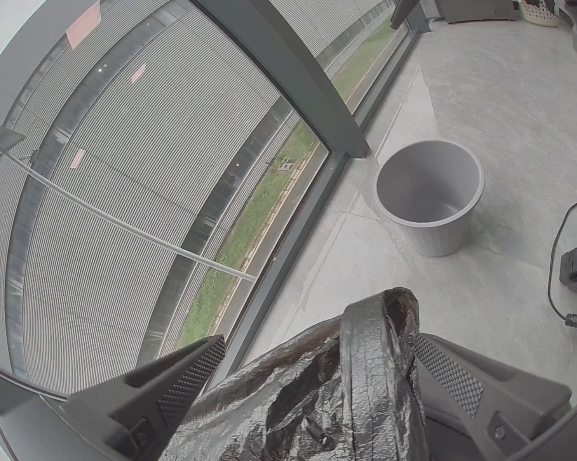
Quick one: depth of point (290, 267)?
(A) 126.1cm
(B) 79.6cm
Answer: (B)
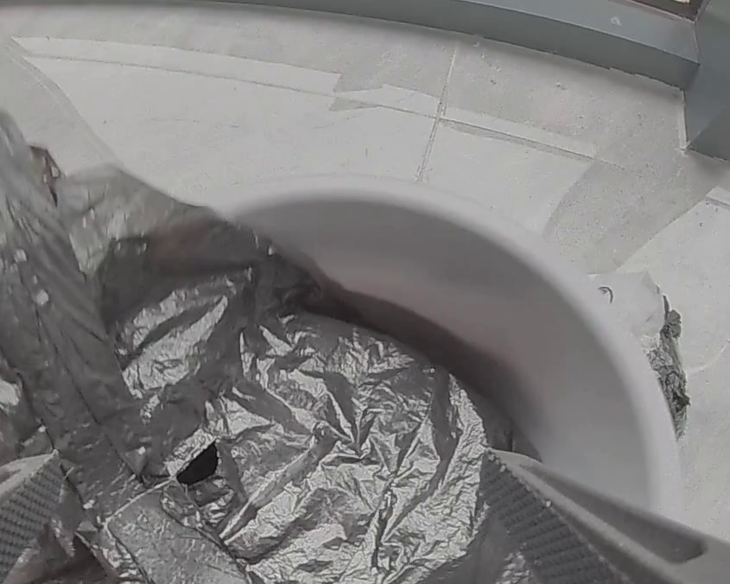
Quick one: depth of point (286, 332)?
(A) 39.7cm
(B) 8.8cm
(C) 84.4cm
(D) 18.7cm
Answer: (D)
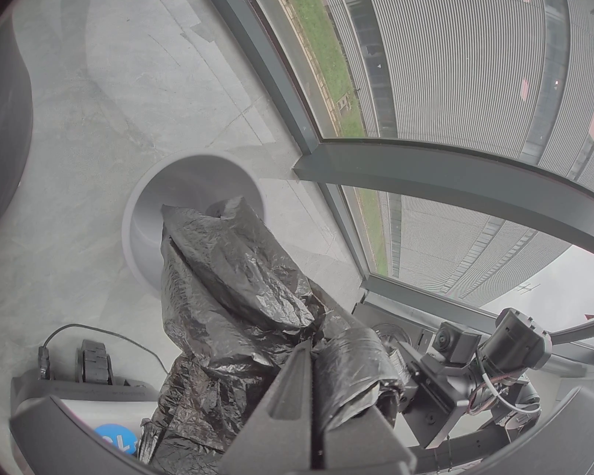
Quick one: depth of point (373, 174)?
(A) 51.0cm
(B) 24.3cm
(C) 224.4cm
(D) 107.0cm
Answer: (A)
